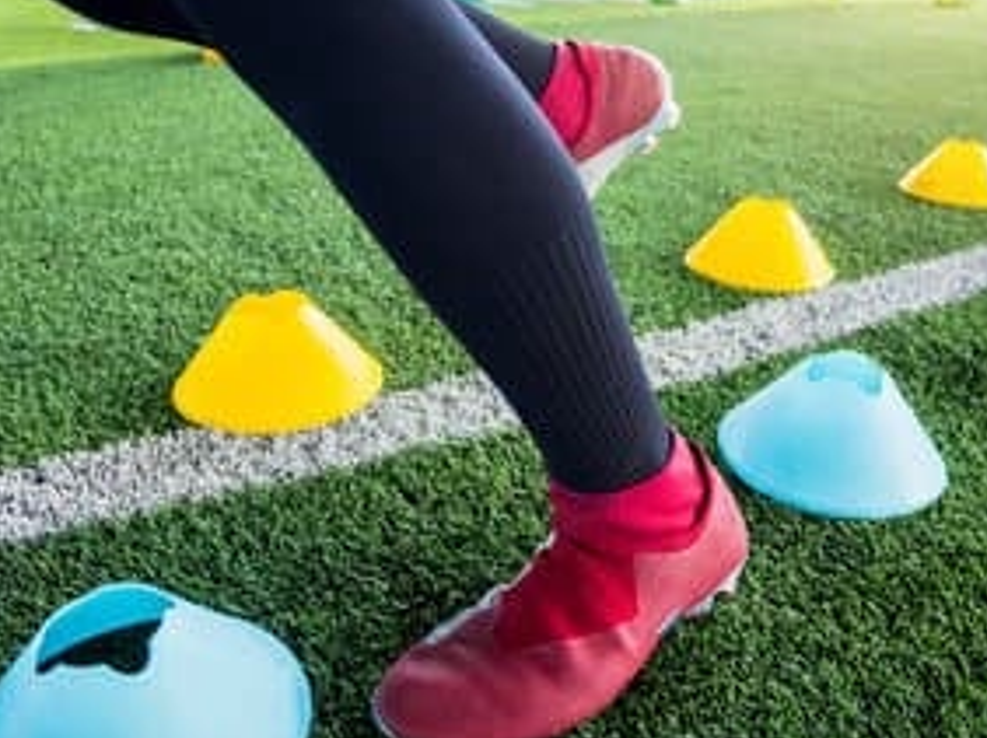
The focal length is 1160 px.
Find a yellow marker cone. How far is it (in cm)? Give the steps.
Position in the image: (274, 369)
Edges: (173, 386), (372, 358)
Apparent span = √((372 − 173)² + (386 − 358)²) = 201 px
Real span ≈ 16.9 cm
Depth = focal length × real span ÷ apparent span = 1160 × 16.9 ÷ 201 = 97.5 cm
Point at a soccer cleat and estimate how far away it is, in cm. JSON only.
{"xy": [572, 617], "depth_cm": 66.7}
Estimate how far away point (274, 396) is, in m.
0.950
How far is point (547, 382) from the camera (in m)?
0.583
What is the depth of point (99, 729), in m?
0.577
